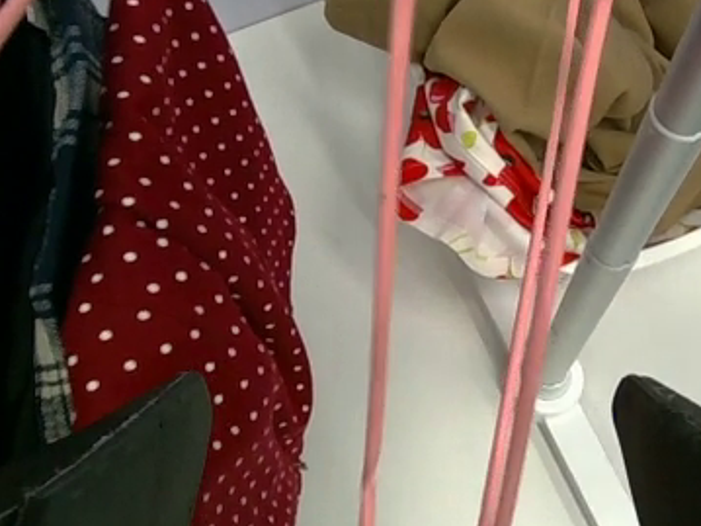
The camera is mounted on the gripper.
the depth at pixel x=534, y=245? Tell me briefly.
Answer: It's 20.0 in away.
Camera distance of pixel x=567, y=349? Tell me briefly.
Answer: Roughly 17.5 in from the viewpoint.
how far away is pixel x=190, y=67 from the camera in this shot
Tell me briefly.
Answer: I'd estimate 12.7 in.
